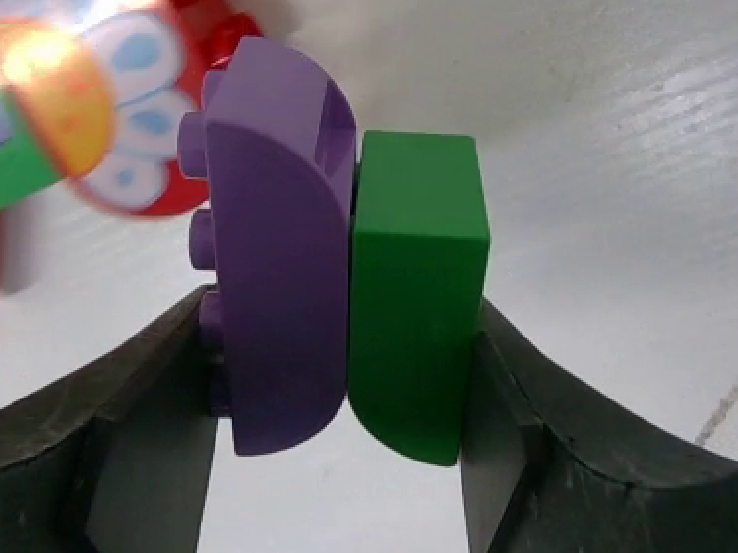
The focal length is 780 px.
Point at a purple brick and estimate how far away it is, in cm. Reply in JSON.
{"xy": [268, 142], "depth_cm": 10.3}
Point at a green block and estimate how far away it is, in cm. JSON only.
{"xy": [422, 227], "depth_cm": 11.3}
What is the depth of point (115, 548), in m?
0.08
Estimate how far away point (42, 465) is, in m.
0.07
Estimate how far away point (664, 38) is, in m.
0.17
